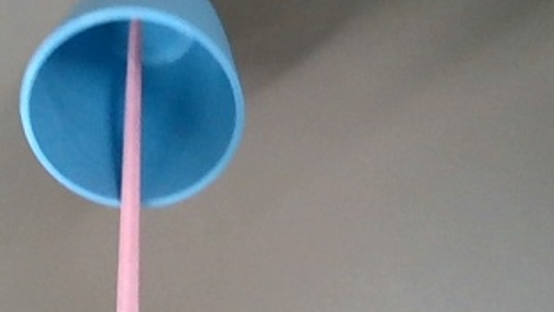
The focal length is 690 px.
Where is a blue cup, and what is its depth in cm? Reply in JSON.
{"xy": [71, 105], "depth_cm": 28.2}
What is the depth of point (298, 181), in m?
0.374
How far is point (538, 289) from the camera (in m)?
0.417
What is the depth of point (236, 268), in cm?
40.7
